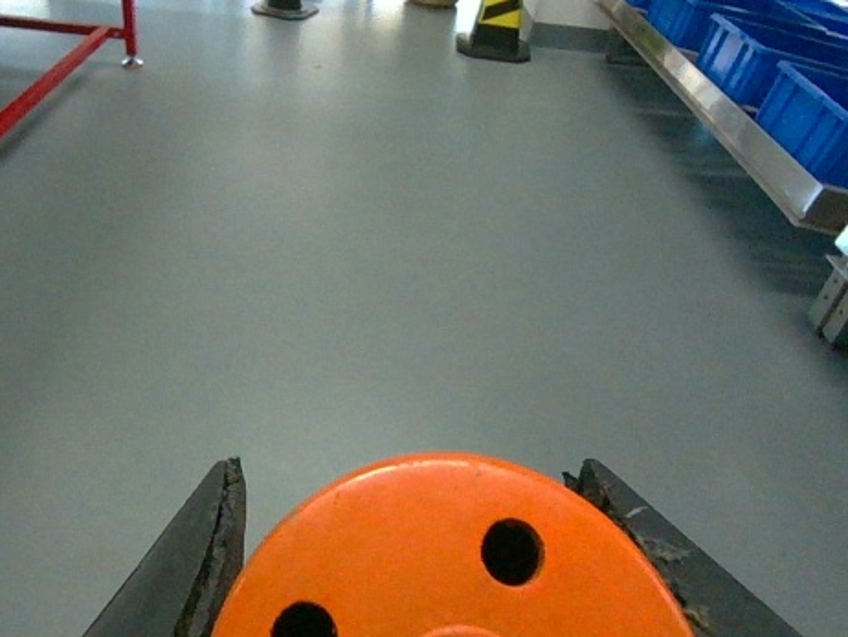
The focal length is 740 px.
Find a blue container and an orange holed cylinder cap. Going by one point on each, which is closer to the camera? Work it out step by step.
Blue container: at (839, 123), depth ~ 170.4 cm
Orange holed cylinder cap: at (443, 579), depth ~ 6.7 cm
Compare the depths: 6.7 < 170.4
Answer: orange holed cylinder cap
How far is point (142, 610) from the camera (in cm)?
6.5
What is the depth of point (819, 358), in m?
1.782
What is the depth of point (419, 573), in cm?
6.7
